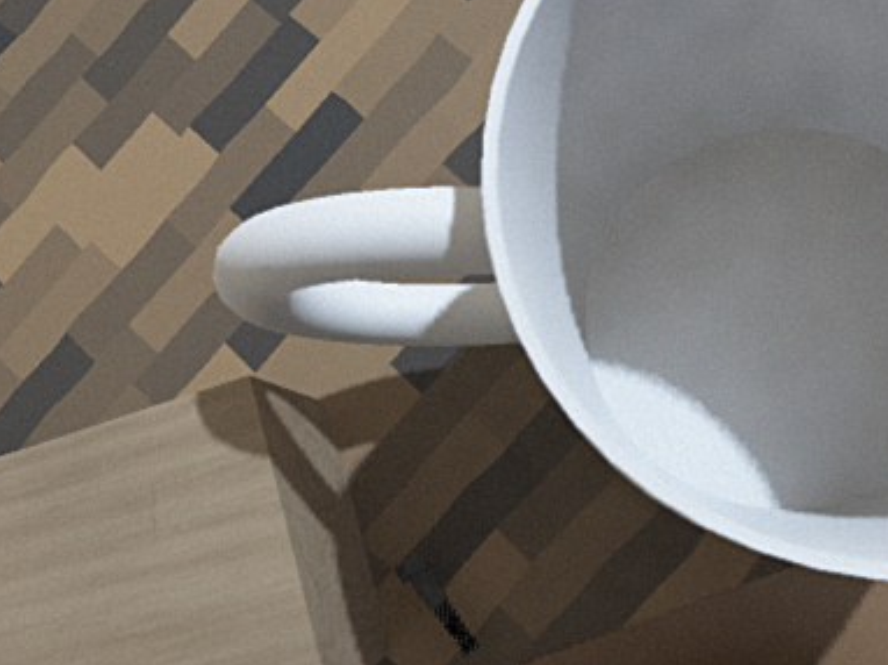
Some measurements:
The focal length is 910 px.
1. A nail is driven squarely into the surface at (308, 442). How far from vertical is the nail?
90°
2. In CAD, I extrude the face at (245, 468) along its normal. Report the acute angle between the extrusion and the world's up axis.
0°
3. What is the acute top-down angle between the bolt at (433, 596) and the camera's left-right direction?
53°
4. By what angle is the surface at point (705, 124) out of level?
81°
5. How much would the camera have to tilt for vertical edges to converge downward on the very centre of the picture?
16°
